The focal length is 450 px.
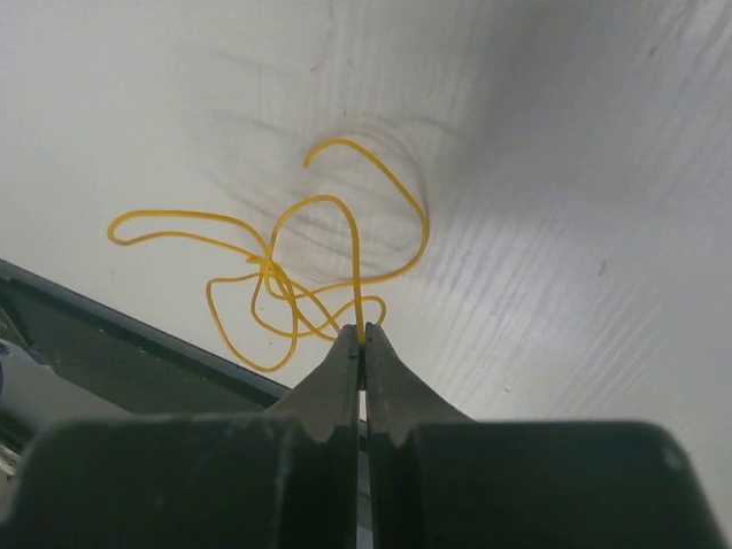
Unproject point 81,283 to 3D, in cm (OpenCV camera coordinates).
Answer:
(-19.9, 0.6, 31.1)

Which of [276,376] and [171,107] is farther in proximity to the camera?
[276,376]

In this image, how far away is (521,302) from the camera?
177 mm

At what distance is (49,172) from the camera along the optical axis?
0.245m

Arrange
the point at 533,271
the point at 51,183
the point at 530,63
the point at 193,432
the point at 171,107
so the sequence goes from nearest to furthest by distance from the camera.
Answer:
1. the point at 193,432
2. the point at 530,63
3. the point at 533,271
4. the point at 171,107
5. the point at 51,183

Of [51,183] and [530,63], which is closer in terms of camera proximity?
[530,63]

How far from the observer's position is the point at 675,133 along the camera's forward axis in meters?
0.121

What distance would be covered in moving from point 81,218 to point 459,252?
8.76 inches

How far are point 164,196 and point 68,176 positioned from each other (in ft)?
0.217

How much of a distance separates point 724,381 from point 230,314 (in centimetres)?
23.6

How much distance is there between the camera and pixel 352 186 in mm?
174

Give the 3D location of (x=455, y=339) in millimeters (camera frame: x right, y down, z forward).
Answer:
(41, 30, 205)

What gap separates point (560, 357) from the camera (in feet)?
0.616

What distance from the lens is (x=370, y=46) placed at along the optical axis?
0.138m

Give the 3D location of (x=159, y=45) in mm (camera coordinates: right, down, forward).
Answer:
(-79, -88, 172)

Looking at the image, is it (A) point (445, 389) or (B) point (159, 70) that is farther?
(A) point (445, 389)

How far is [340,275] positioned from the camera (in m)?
0.208

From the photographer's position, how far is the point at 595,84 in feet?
0.396

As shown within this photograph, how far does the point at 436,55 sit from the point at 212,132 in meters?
0.100

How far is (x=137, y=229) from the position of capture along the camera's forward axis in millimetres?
247

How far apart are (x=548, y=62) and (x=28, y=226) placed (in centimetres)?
31.9

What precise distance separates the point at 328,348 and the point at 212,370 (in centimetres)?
12.1

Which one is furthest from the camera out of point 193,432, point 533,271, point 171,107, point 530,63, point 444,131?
point 171,107
